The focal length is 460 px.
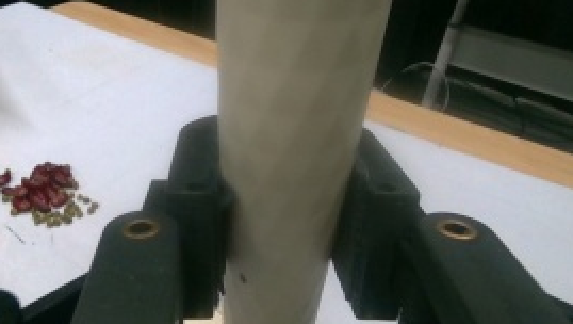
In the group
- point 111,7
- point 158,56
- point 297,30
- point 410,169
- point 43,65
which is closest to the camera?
point 297,30

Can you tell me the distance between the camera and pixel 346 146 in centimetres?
7.7

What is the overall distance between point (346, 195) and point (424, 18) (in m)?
1.71

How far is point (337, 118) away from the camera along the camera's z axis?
72mm

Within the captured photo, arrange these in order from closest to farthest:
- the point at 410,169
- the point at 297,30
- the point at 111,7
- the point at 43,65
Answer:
the point at 297,30 → the point at 410,169 → the point at 43,65 → the point at 111,7

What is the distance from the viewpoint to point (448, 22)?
159.4cm

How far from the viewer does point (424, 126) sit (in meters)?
0.49

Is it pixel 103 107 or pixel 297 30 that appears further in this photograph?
pixel 103 107

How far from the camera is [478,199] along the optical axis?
1.253ft

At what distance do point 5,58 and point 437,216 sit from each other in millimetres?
537

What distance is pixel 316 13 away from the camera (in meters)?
0.06

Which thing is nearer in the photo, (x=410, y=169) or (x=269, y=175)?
(x=269, y=175)

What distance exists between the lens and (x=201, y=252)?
0.08m

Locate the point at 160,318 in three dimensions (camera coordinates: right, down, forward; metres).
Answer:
(-0.015, 0.019, 0.054)

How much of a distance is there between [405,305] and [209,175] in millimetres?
40

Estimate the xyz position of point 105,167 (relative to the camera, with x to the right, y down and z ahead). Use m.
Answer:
(-0.145, 0.004, 0.356)

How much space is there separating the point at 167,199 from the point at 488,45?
1682mm

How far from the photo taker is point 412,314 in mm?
79

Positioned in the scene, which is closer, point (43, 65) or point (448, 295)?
point (448, 295)

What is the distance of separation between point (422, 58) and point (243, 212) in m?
1.75

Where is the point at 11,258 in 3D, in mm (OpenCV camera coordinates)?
(-173, 61, 274)

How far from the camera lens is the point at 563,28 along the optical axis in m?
1.47

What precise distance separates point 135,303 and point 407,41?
1.79m
